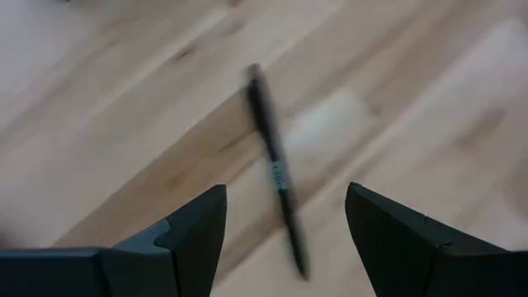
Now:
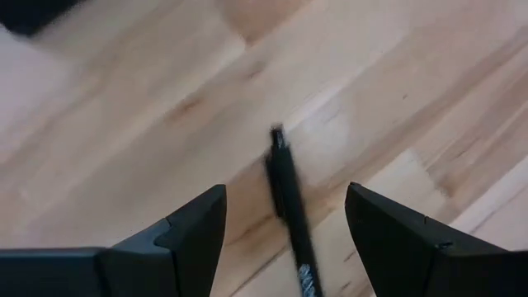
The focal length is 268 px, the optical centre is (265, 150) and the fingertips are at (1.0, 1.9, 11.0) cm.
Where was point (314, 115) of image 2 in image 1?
[281, 57]
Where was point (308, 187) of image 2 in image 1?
[279, 109]
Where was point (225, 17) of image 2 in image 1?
out of view
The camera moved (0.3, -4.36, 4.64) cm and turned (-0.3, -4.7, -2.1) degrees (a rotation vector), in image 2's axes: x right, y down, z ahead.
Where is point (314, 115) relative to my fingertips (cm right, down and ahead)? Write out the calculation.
In image 1: (281, 57)
Lens distortion: small
With the camera's turn undone = (281, 57) rotated by (0.3, 4.7, 2.1) degrees = (307, 56)
Disparity in y = 56 - 115 = -59 px
Pixels from centre = 56 - 150 = -94 px
Depth = (focal length · move down - pixels from centre · move ahead) / disparity = (268 · (-4.36) - (-94) · 4.64) / (-59) = (-1168.48 - (-436.16)) / (-59) = -732.32 / (-59) = 12.4 cm
Right of the camera = (x - centre x) · depth / focal length = (314 - 265) · 12.4 / 268 = 2.3 cm
Down from the camera = (y - centre y) · depth / focal length = (115 - 150) · 12.4 / 268 = -1.6 cm
Offset = (right, down, depth) - fingertips = (2.3, -1.6, 12.4) - (1.0, 1.9, 11.0) = (1.3, -3.5, 1.4) cm
Between the fingers? no
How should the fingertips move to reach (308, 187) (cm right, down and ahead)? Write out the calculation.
In image 1: (279, 109)
Lens distortion: small
With the camera's turn undone = (279, 109) rotated by (0.3, 4.7, 2.1) degrees = (303, 108)
Disparity in y = 108 - 187 = -79 px
Pixels from centre = 108 - 150 = -42 px
Depth = (focal length · move down - pixels from centre · move ahead) / disparity = (268 · (-4.36) - (-42) · 4.64) / (-79) = (-1168.48 - (-194.88)) / (-79) = -973.6 / (-79) = 12.3 cm
Right of the camera = (x - centre x) · depth / focal length = (308 - 265) · 12.3 / 268 = 2.0 cm
Down from the camera = (y - centre y) · depth / focal length = (187 - 150) · 12.3 / 268 = 1.7 cm
Offset = (right, down, depth) - fingertips = (2.0, 1.7, 12.3) - (1.0, 1.9, 11.0) = (1.0, -0.2, 1.3) cm
Between the fingers? maybe
